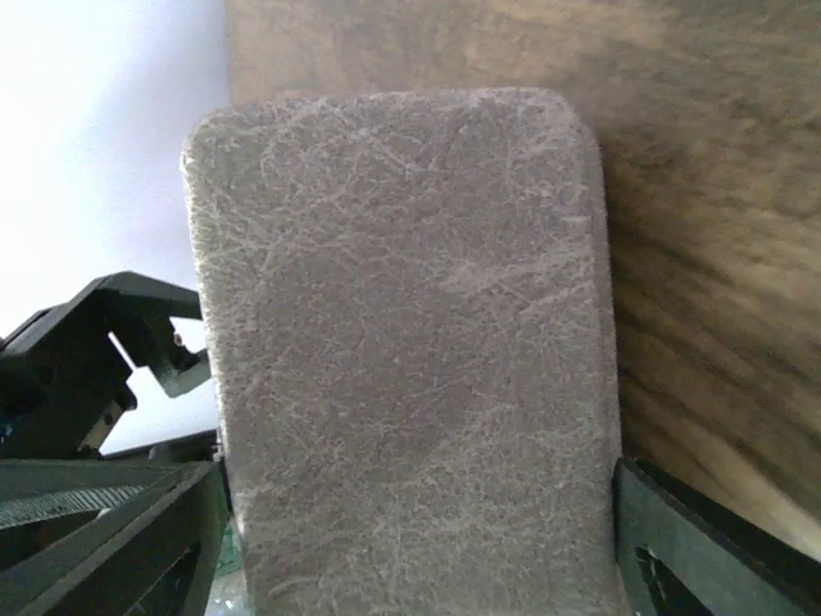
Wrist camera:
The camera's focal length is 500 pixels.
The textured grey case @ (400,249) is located 5 cm from the end effector's fingertips.
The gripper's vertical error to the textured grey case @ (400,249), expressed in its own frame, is 4 cm up.
